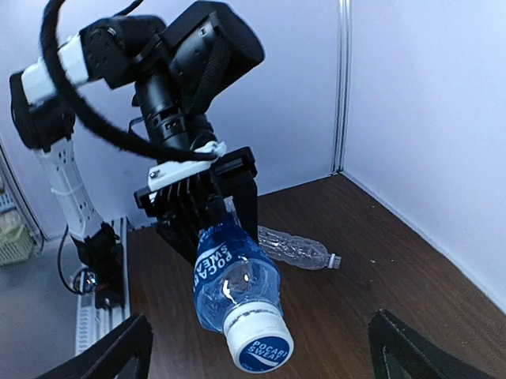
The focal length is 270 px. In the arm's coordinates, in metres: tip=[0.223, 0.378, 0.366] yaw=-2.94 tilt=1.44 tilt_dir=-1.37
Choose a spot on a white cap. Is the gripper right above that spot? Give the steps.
White cap: pixel (258, 339)
Where the gripper would land: (262, 352)
Offset right in the image ≈ -0.001 m
Offset up in the image ≈ 0.003 m
Image right, in the arm's axes = (cos(yaw), sin(yaw)) = (cos(-2.94), sin(-2.94)) = (-0.980, -0.200)
Image up, in the arm's axes = (-sin(yaw), cos(yaw)) = (0.200, -0.980)
Move = offset right × image right + offset up × image up = -0.001 × (-0.980, -0.200) + 0.003 × (0.200, -0.980) = (0.002, -0.003) m
Target = tip + move = (0.223, 0.378) + (0.002, -0.003) = (0.225, 0.375) m
Distance to move = √(0.002² + (-0.003)²) = 0.004 m
Lined up (within 0.02 m)? 0.004 < 0.02, so yes
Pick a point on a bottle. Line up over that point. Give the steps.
Bottle: pixel (238, 279)
Where the gripper would land: (262, 352)
Offset right in the image ≈ -0.013 m
Offset up in the image ≈ 0.043 m
Image right, in the arm's axes = (cos(yaw), sin(yaw)) = (cos(-2.94), sin(-2.94)) = (-0.980, -0.200)
Image up, in the arm's axes = (-sin(yaw), cos(yaw)) = (0.200, -0.980)
Move = offset right × image right + offset up × image up = -0.013 × (-0.980, -0.200) + 0.043 × (0.200, -0.980) = (0.021, -0.040) m
Target = tip + move = (0.223, 0.378) + (0.021, -0.040) = (0.244, 0.338) m
Distance to move = √(0.021² + (-0.040)²) = 0.045 m
Lined up to begin with (within 0.02 m)? 0.045 ≥ 0.02, so no
